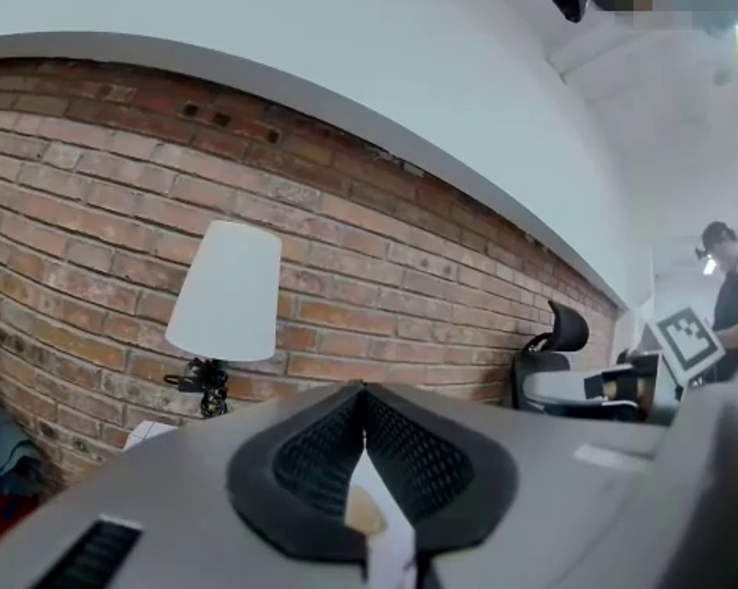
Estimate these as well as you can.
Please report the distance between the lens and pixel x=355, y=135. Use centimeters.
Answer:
Roughly 51.8 cm
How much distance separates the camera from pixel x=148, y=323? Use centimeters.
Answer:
Roughly 35.0 cm
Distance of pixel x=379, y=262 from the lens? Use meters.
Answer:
Roughly 0.564 m
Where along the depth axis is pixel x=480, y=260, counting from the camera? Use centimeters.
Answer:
Roughly 73.0 cm
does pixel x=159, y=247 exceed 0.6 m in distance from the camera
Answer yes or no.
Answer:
No
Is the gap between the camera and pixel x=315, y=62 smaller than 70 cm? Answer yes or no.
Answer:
Yes
